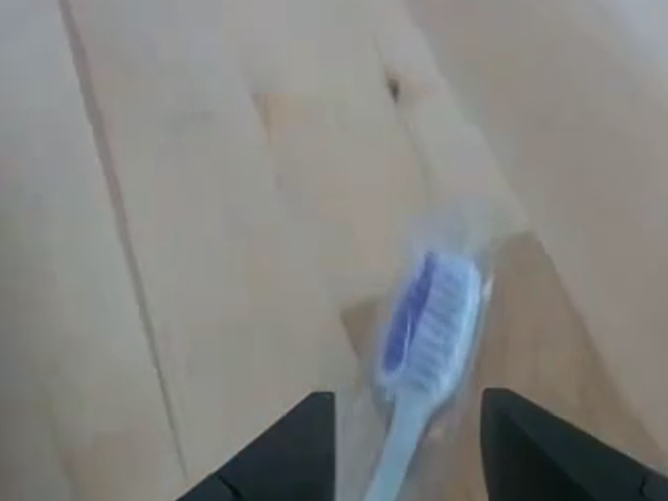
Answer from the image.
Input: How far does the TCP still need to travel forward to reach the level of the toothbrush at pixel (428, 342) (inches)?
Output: 1.1 in
